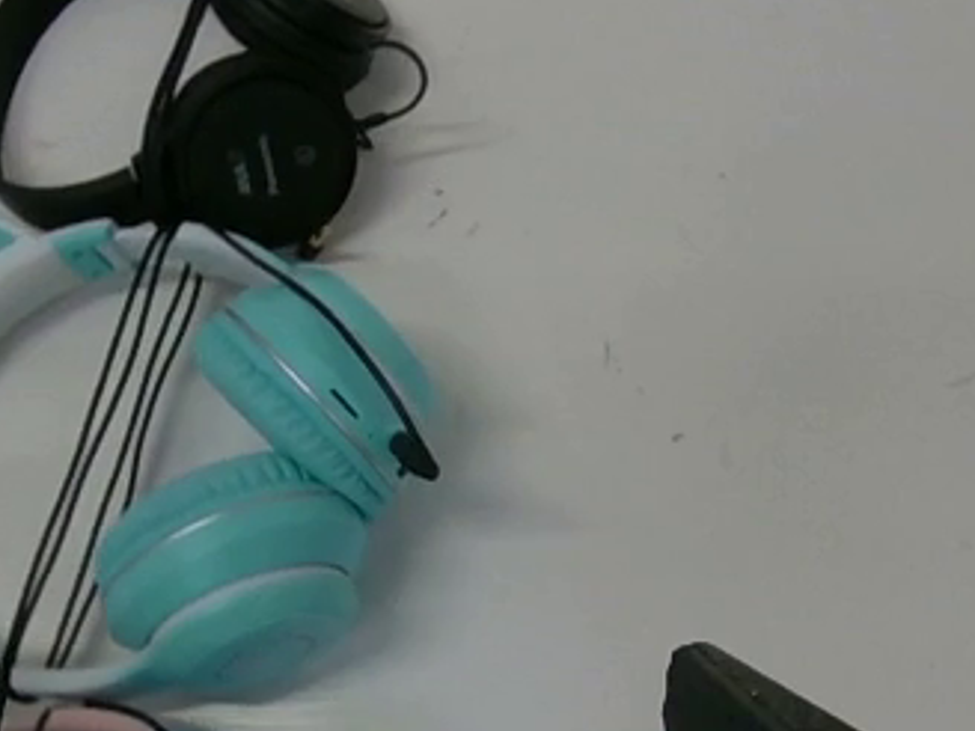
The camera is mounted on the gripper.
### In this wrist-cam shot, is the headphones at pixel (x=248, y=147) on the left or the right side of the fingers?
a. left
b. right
a.

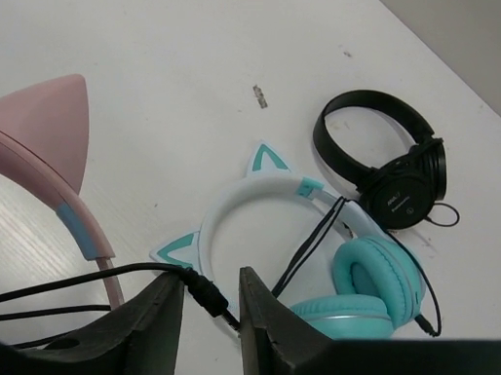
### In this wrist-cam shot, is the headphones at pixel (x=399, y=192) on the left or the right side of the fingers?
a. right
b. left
a.

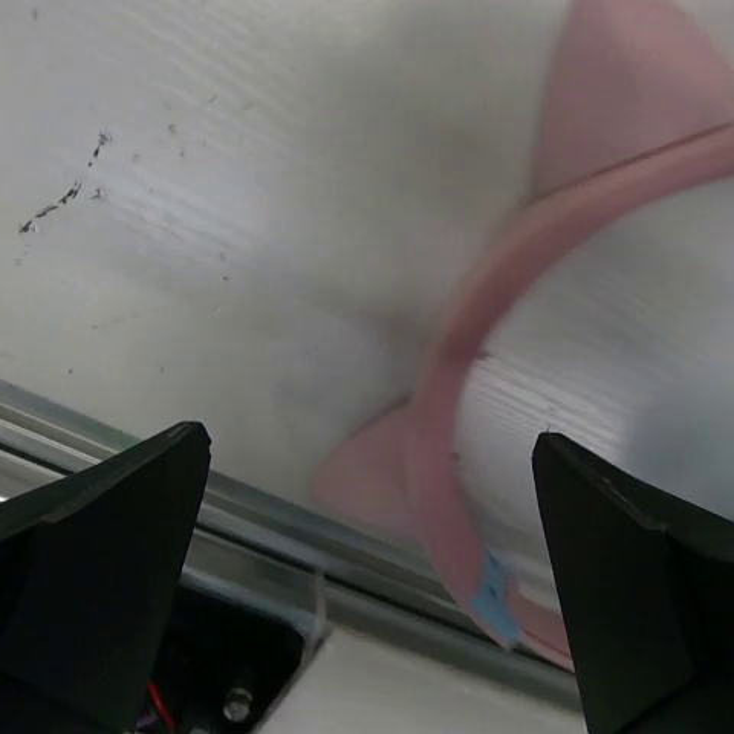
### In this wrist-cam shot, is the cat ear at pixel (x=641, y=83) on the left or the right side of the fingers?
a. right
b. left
a.

